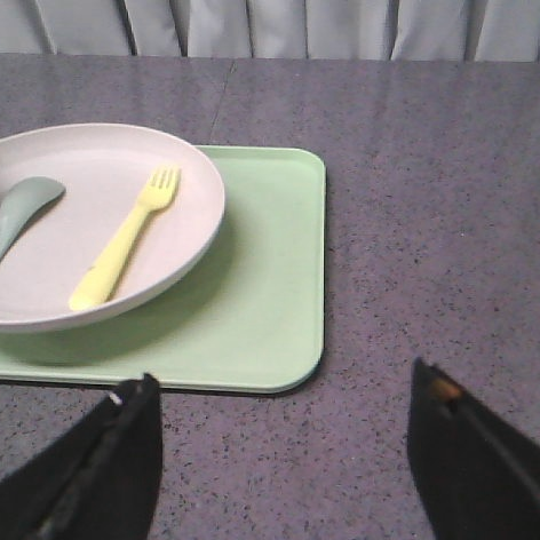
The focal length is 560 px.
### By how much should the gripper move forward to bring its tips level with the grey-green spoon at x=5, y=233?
31.7 cm.

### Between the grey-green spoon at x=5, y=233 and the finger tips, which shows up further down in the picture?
The finger tips.

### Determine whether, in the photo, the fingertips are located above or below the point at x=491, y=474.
Above.

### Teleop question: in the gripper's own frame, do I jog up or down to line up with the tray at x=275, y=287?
Down.

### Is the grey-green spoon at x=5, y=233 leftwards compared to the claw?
Yep.

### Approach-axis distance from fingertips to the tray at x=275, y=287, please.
27.3 cm.

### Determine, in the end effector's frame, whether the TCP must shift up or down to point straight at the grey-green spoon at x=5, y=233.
Down.

